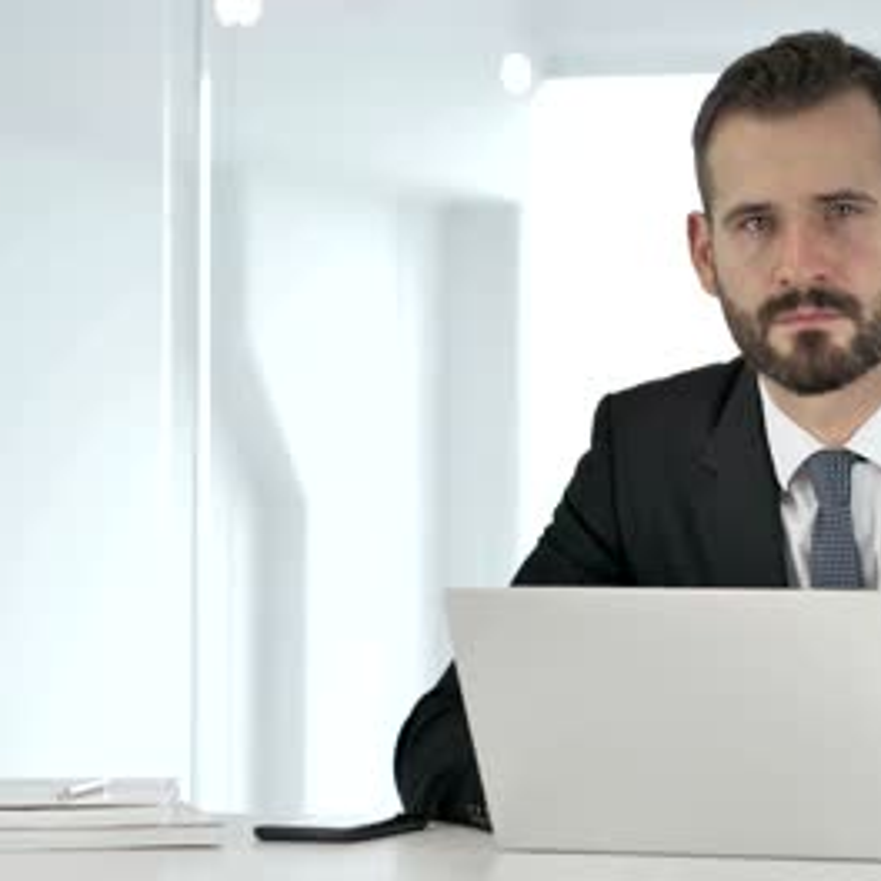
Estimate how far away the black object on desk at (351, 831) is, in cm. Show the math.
Endpoints: (254, 837), (428, 824)
Physical span ≈ 13.8 cm
Apparent span = √((428 − 254)² + (837 − 824)²) = 174 px
Focal length ≈ 5070 px
Depth = focal length × physical span ÷ apparent span = 5070 × 13.8 ÷ 174 = 402.1 cm
